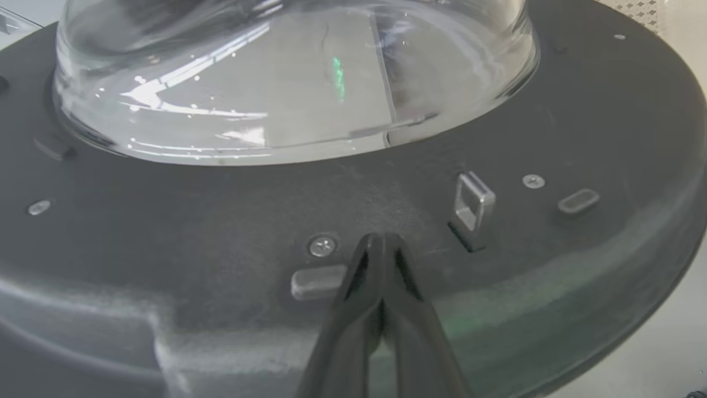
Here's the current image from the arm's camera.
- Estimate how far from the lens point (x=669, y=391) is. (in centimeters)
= 47.4
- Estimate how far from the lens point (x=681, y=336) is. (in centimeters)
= 46.0
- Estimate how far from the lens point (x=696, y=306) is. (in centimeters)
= 44.1
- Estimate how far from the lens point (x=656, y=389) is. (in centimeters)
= 49.5
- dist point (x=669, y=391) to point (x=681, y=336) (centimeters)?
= 9.0
